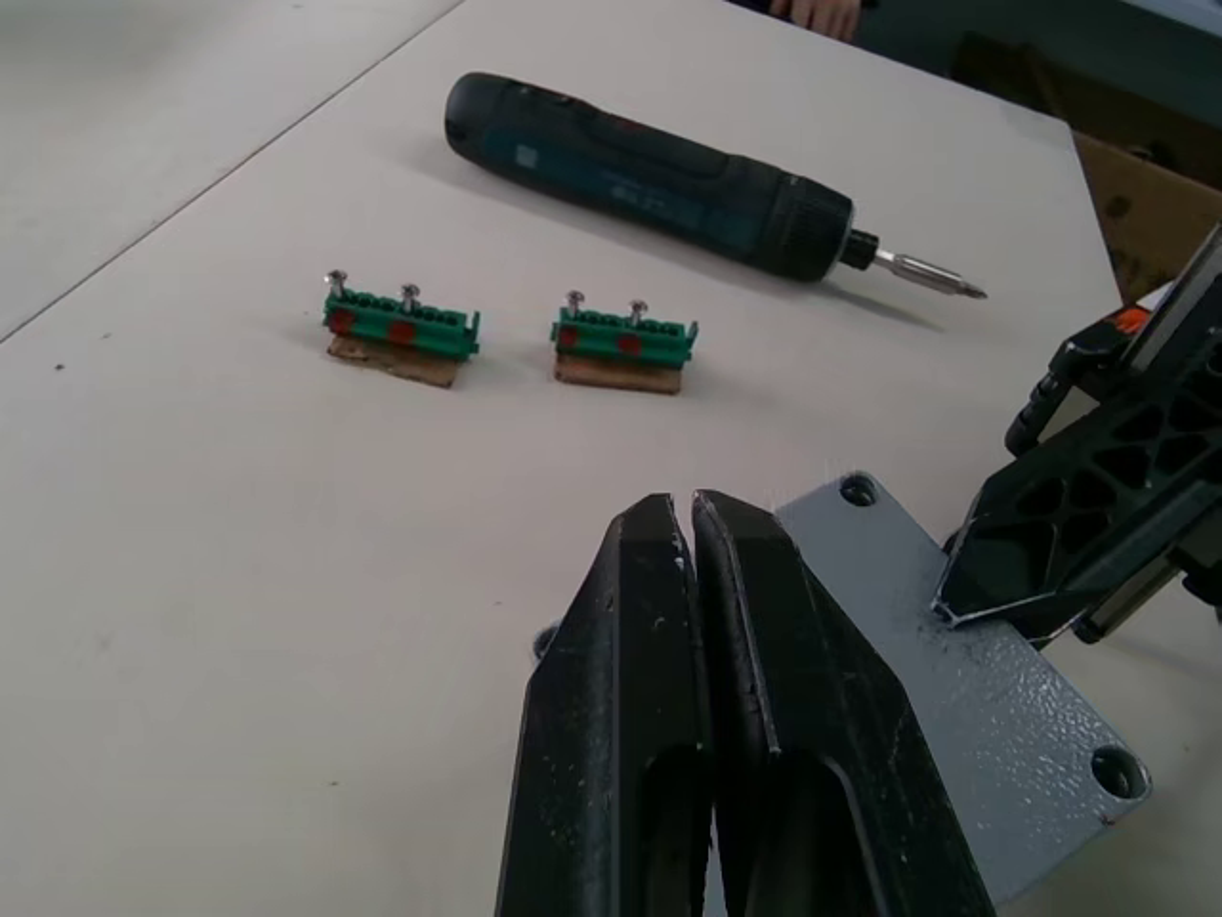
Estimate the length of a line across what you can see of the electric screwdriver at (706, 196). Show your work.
True span ≈ 23.5 cm
Edges: (447, 105), (984, 294)
Span in pixels = √((984 - 447)² + (294 - 105)²) = 569 px
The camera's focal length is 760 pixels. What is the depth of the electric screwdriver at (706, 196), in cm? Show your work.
Depth = focal length · true span / span in pixels = 760 · 23.5 / 569 = 31.4 cm
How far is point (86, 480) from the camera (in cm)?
19.5
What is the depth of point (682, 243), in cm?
32.3
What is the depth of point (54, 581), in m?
0.18
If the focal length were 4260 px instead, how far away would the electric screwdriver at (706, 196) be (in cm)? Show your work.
Depth = focal length · true span / span in pixels = 4260 · 23.5 / 569 = 175.9 cm
